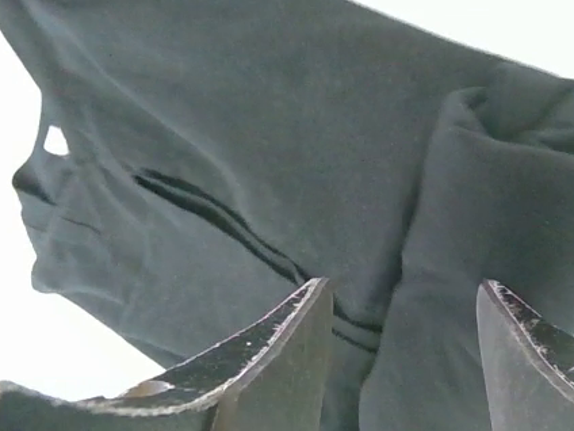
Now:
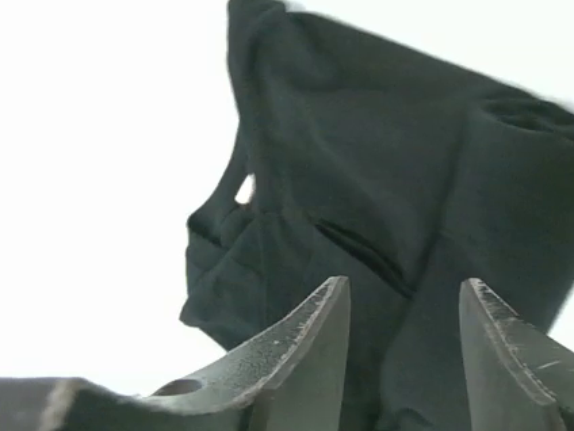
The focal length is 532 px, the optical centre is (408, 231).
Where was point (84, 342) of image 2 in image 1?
[26, 359]
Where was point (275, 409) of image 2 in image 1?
on the gripper
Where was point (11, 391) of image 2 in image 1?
on the gripper
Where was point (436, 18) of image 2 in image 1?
out of view
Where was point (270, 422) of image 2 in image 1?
on the gripper
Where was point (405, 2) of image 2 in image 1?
out of view
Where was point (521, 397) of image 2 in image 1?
on the gripper
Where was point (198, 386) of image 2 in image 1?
on the gripper
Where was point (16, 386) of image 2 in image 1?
on the gripper
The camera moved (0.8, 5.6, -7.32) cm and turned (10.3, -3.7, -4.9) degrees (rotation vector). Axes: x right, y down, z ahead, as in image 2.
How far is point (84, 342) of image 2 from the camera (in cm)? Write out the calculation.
In image 1: (26, 359)
Lens distortion: too large to triangulate
Estimated depth ≈ 53.5 cm
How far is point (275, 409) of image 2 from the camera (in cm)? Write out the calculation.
In image 1: it moves with the camera, so can't triangulate
Estimated depth ≈ 7.0 cm
